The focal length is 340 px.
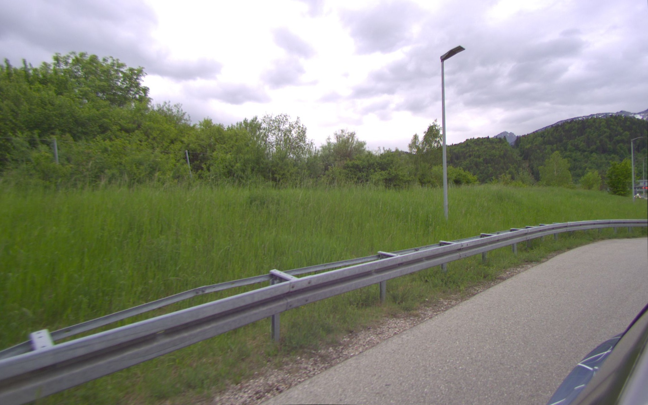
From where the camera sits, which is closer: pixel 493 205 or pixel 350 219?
pixel 350 219

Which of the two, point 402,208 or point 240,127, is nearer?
point 402,208

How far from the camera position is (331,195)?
34.4 ft

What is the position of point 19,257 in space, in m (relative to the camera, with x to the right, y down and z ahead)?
(-3.60, 0.68, 4.03)

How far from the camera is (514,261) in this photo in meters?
7.86

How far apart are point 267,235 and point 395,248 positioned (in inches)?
115

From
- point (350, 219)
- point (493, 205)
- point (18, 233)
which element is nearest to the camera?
point (18, 233)

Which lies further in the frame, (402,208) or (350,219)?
(402,208)

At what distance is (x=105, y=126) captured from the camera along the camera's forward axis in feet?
46.2

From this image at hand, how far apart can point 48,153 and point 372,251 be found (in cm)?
955

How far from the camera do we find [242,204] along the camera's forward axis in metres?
7.86

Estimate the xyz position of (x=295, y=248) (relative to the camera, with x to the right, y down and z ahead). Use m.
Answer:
(-0.45, 0.90, 6.30)

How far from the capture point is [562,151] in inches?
2519

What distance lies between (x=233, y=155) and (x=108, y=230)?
8.93m

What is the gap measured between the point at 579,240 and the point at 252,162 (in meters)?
12.2

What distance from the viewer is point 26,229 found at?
4.70 meters

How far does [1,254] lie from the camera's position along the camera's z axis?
4201mm

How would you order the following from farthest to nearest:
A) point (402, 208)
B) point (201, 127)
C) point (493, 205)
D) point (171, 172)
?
point (201, 127) → point (493, 205) → point (171, 172) → point (402, 208)

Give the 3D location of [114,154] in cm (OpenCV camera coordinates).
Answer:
(-693, -143, 1134)

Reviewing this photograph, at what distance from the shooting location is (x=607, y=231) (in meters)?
13.7

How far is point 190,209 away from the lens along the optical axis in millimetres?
6721

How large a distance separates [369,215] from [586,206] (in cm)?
1730

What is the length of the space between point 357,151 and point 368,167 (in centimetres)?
178
